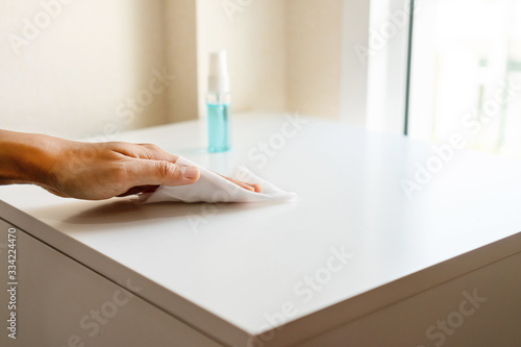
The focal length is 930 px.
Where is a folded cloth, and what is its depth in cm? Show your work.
Position in the image: (218, 188)
Edges: (141, 196), (295, 194)
Span in pixels = sqrt((295 - 141)^2 + (196 - 194)^2) = 154 px
Real span ≈ 13.7 cm
Distance from the camera = focal length * real span / span in pixels = 930 * 13.7 / 154 = 82.7 cm
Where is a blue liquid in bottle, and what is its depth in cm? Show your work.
Position in the image: (219, 127)
Edges: (218, 103), (219, 151)
Span in pixels = sqrt((219 - 218)^2 + (151 - 103)^2) = 48 px
Real span ≈ 5.3 cm
Distance from the camera = focal length * real span / span in pixels = 930 * 5.3 / 48 = 102.7 cm
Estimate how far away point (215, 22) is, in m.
1.211
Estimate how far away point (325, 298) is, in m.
0.649
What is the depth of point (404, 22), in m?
1.219
